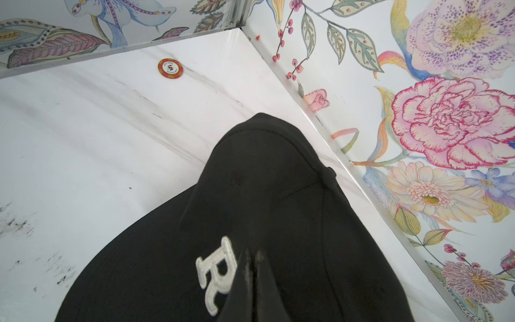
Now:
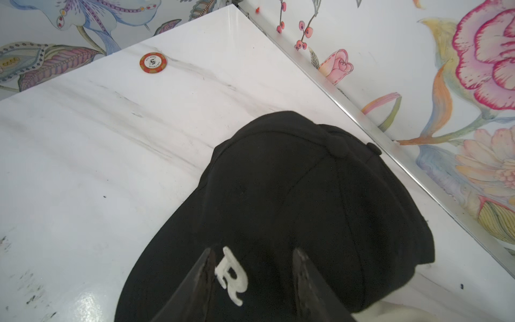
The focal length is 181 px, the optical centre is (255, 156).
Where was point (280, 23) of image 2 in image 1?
[276, 54]
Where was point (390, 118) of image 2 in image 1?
[349, 145]
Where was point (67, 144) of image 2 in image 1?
[87, 135]
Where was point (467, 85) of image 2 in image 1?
[396, 133]
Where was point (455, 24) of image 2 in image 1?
[394, 95]
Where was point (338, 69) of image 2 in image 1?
[318, 102]
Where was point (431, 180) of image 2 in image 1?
[371, 191]
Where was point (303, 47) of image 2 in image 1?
[293, 78]
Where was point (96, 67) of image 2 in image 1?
[112, 62]
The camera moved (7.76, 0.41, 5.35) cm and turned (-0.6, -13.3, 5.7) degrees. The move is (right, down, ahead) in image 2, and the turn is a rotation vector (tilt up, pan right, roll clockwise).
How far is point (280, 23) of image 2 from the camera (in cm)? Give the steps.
Match in image 1: (276, 54)
Lens distortion: small, but non-square pixels can throw off triangulation
Depth ≈ 36.0 cm
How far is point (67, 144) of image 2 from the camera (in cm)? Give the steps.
Match in image 1: (87, 135)
Lens distortion: small
Without the rotation = (87, 135) rotated by (0.6, 13.3, -5.7) degrees = (151, 149)
Shift in x = 151 - 67 = 84 px
Pixels from centre = 151 - 255 = -104 px
Depth = (focal length · move right - pixels from centre · move ahead) / shift = (181 · 7.76 - (-104) · 5.35) / 84 = (1404.56 - (-556.4)) / 84 = 1960.96 / 84 = 23.3 cm
